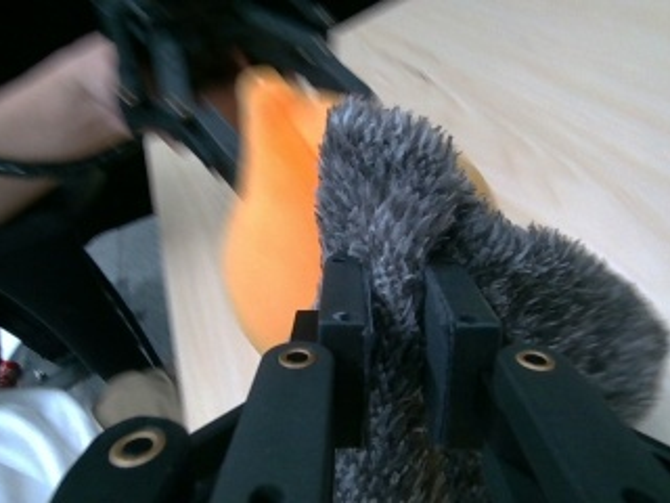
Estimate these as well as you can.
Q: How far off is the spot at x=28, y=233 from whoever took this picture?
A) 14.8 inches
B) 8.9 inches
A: A) 14.8 inches
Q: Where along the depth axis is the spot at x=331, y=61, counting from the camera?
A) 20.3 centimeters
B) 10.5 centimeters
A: A) 20.3 centimeters
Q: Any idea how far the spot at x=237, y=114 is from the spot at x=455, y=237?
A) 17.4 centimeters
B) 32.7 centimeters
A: A) 17.4 centimeters
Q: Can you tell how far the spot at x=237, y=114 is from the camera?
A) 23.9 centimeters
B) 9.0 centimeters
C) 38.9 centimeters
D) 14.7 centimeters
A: A) 23.9 centimeters
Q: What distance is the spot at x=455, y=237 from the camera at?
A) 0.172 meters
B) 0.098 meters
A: B) 0.098 meters
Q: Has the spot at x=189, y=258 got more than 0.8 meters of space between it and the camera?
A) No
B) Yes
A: A) No
